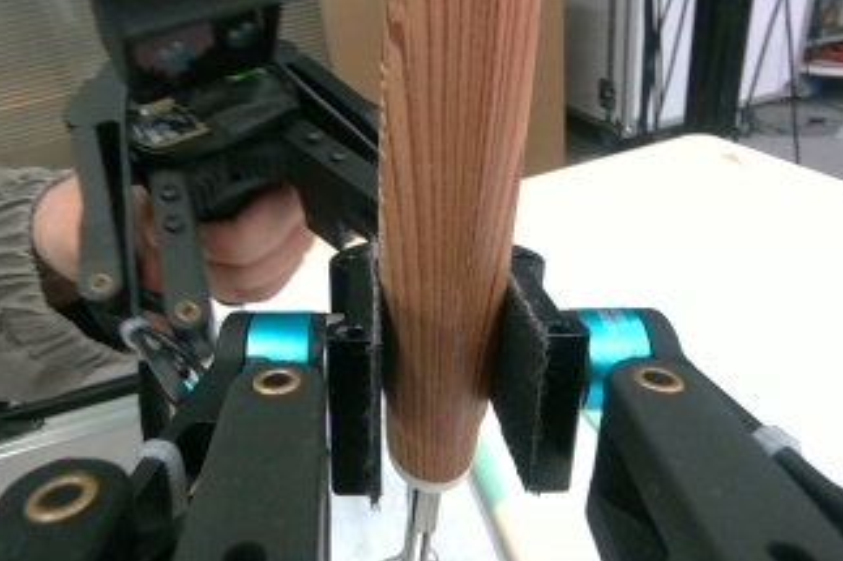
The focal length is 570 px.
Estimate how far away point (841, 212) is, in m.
0.437
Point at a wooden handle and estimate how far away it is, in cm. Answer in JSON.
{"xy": [463, 1], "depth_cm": 6.5}
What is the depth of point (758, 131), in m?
2.124
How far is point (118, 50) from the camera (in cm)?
14.8
